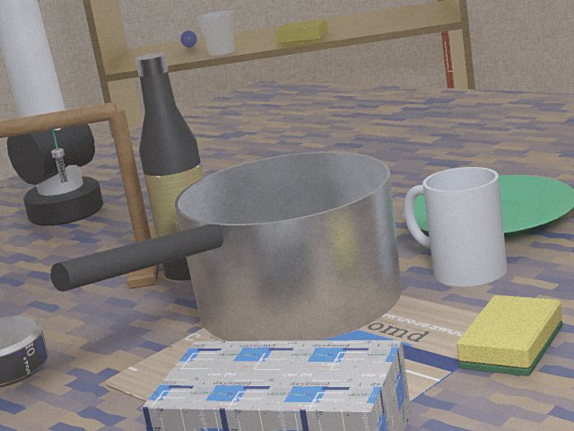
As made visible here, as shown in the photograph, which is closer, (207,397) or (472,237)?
(207,397)

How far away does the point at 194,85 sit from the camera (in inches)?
129.23

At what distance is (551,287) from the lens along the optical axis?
3.280 feet

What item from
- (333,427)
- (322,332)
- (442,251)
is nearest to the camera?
(333,427)

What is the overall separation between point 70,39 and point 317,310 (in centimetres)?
245.4

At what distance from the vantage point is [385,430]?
2.467ft

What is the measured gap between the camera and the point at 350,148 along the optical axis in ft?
4.994

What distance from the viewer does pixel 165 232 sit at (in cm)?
114.2

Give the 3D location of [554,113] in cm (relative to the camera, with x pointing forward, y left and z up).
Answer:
(152.9, -36.9, 14.0)

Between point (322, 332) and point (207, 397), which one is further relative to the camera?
point (322, 332)

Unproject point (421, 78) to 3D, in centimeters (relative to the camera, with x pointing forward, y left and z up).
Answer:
(326.0, -39.6, 40.2)

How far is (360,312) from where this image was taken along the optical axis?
3.200 ft

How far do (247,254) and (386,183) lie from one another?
14.2 centimetres

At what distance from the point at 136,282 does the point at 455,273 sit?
335 millimetres

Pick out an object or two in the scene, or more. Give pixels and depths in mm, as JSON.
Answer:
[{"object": "sponge", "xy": [510, 335], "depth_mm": 867}, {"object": "box", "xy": [283, 387], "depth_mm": 767}]

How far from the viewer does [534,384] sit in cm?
84.2

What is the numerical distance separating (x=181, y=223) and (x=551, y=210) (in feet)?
1.324

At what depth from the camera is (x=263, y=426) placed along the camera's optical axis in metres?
0.747
